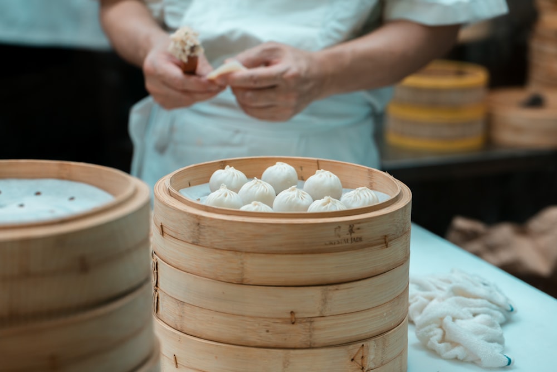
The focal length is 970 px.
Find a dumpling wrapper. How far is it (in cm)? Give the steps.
Location: (226, 69)
Edges: (206, 76), (242, 64)
Size in pixels = √((242 − 206)² + (76 − 64)²) = 38 px
True size ≈ 5.0 cm
Depth = focal length × true size ÷ size in pixels = 970 × 5.0 ÷ 38 = 127.6 cm
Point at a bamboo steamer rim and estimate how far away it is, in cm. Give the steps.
Location: (248, 216)
Edges: (154, 189), (406, 196)
Size in pixels = √((406 − 154)² + (196 − 189)²) = 252 px
True size ≈ 24.7 cm
Depth = focal length × true size ÷ size in pixels = 970 × 24.7 ÷ 252 = 95.1 cm
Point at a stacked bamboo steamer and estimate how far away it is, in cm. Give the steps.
Location: (439, 108)
Edges: (386, 136), (487, 81)
Size in pixels = √((487 − 386)² + (136 − 81)²) = 115 px
True size ≈ 26.7 cm
Depth = focal length × true size ÷ size in pixels = 970 × 26.7 ÷ 115 = 225.2 cm
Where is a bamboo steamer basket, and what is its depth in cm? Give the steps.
Location: (282, 223)
Edges: (153, 210), (409, 215)
Size in pixels = √((409 − 153)² + (215 − 210)²) = 256 px
True size ≈ 24.3 cm
Depth = focal length × true size ÷ size in pixels = 970 × 24.3 ÷ 256 = 92.1 cm
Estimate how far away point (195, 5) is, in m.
1.511
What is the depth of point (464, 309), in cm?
111.0
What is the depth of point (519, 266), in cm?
191.5
